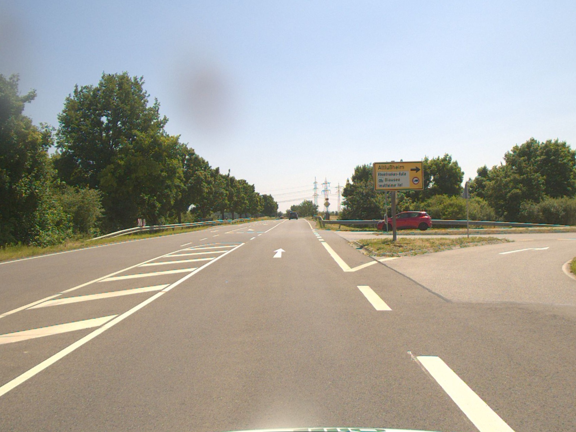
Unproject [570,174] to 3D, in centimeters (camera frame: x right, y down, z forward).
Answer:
(3854, -539, 7793)

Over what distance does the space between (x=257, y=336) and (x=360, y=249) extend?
56.0 feet

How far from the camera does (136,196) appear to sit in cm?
4689

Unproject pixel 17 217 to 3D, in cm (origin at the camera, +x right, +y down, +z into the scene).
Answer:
(-1313, 8, 2869)

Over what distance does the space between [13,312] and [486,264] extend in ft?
41.7

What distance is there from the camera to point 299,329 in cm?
772

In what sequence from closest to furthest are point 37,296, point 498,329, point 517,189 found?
point 498,329, point 37,296, point 517,189

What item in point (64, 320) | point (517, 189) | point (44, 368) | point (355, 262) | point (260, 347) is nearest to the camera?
point (44, 368)

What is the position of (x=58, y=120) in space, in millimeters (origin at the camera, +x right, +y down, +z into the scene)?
(-17262, -6869, 44297)

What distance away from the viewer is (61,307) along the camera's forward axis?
947cm

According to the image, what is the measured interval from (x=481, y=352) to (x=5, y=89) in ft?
93.0

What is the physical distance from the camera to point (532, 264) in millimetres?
17155

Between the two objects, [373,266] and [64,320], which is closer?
[64,320]

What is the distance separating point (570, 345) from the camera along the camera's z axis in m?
6.75

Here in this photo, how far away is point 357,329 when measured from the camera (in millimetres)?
7729

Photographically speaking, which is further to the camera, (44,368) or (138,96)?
(138,96)

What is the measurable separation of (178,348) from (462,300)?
5.58 m

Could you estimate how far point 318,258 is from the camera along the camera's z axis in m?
19.5

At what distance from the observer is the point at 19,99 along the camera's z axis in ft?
96.1

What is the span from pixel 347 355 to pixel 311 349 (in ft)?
1.75

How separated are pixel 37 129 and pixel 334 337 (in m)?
25.2

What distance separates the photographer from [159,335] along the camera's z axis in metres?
7.43
